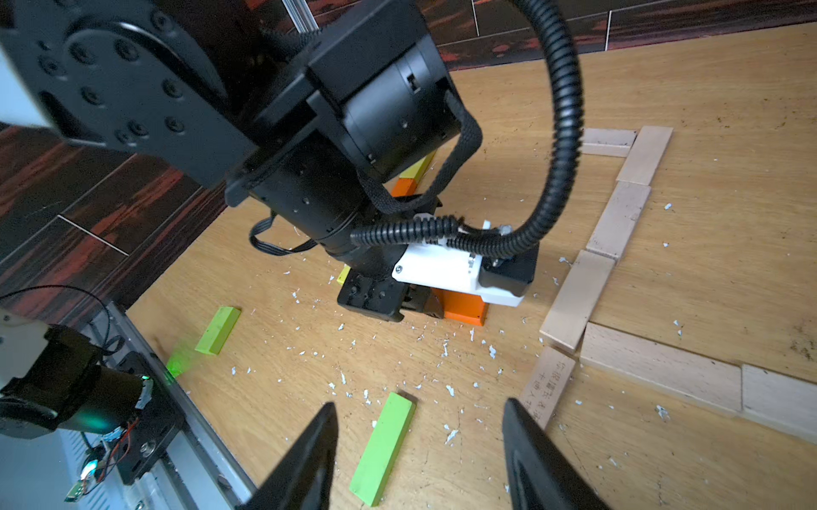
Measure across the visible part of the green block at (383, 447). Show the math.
Physical span ≈ 2.7 cm
Edges: (369, 441), (398, 454)
Span in the image = √((398 − 369)² + (454 − 441)²) = 32 px
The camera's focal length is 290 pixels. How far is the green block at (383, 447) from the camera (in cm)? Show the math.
Distance = focal length × physical span ÷ span in the image = 290 × 2.7 ÷ 32 = 24.5 cm
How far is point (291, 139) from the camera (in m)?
0.132
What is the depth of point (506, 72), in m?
0.536
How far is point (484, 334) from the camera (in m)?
0.275
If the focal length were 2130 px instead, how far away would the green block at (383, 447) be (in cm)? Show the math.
Distance = focal length × physical span ÷ span in the image = 2130 × 2.7 ÷ 32 = 179.7 cm
